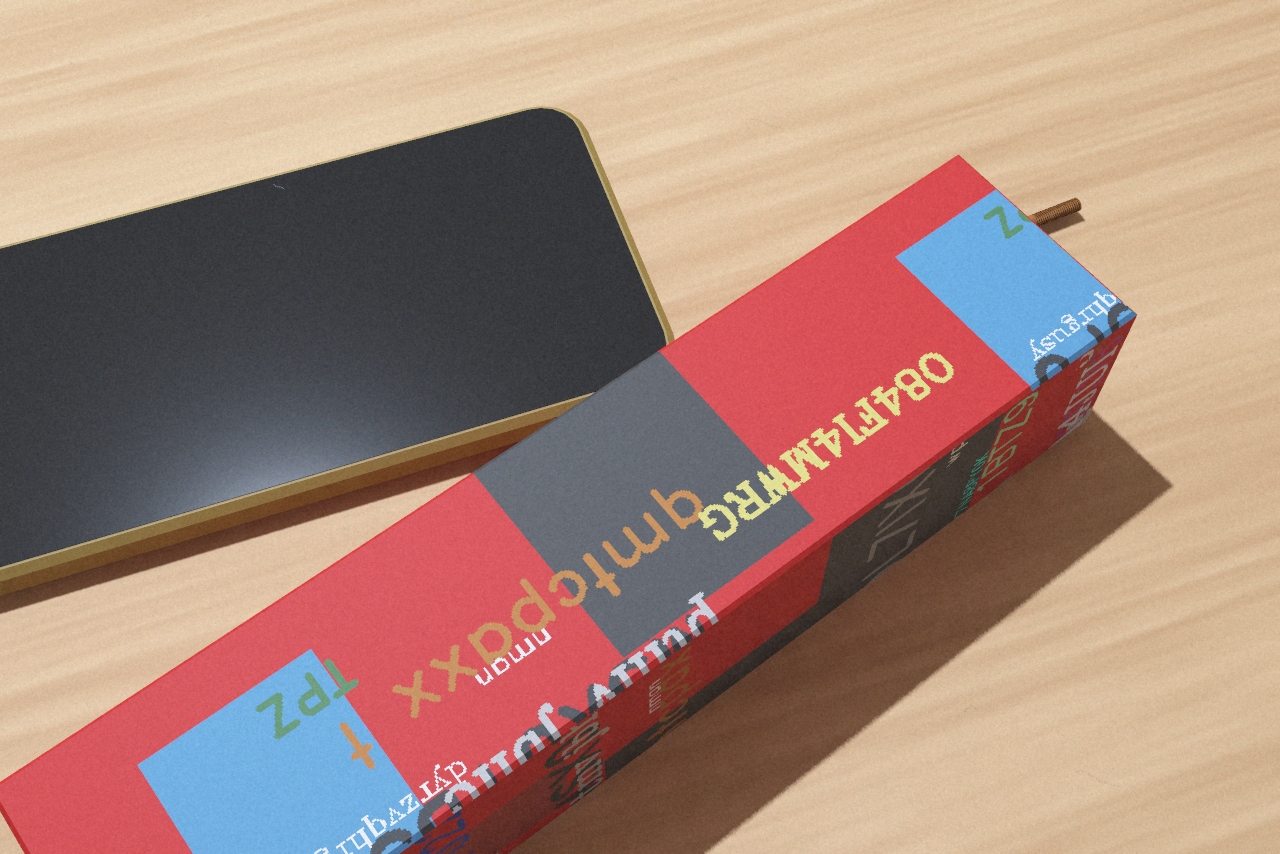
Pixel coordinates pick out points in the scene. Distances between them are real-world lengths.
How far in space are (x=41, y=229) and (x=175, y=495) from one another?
7.8cm

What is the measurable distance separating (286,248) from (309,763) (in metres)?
0.122

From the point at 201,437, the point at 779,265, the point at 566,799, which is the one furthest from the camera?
the point at 779,265

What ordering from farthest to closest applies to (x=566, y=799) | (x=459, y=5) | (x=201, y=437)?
(x=459, y=5) > (x=201, y=437) > (x=566, y=799)

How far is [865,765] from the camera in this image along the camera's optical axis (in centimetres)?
27.2

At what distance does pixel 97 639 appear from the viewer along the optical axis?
28.4cm

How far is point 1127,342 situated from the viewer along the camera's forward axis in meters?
0.315

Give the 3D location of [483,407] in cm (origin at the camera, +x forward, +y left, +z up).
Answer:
(29.9, 3.0, 0.4)

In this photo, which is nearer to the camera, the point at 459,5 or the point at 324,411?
the point at 324,411

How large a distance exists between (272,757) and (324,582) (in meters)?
0.029

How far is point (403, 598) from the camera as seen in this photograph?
24.7cm

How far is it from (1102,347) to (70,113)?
22.4cm

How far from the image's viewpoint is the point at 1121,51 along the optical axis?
0.354 m

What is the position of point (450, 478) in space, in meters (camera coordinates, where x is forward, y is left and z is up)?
(0.300, 0.036, -0.010)

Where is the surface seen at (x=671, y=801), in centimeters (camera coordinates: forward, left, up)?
(26.9, -0.5, -6.4)

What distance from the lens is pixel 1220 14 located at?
35.9 centimetres

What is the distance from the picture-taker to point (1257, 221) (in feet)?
1.082

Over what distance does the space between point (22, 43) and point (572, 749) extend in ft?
0.715

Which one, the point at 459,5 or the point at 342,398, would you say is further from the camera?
the point at 459,5

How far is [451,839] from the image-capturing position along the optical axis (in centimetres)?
23.9

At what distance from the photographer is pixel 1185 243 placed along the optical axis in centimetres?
32.7
